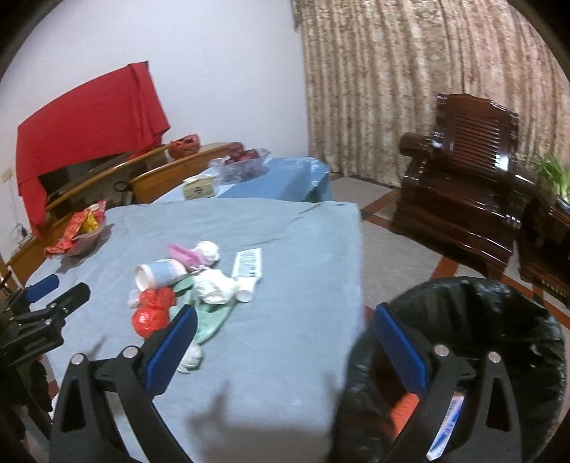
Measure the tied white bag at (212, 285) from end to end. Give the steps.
Actual size ≈ 5.7 cm
Opposite edges: (196, 275), (231, 298)
Size in the image = √((231 - 196)² + (298 - 275)²) = 42 px
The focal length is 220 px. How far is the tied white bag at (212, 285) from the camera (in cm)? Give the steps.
Depth = focal length × actual size / size in the image = 220 × 5.7 / 42 = 29.9 cm
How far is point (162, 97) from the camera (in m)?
1.277
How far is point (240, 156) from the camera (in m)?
0.824
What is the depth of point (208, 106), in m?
1.588
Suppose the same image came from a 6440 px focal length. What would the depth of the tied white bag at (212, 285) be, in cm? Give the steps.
Depth = focal length × actual size / size in the image = 6440 × 5.7 / 42 = 874.0 cm
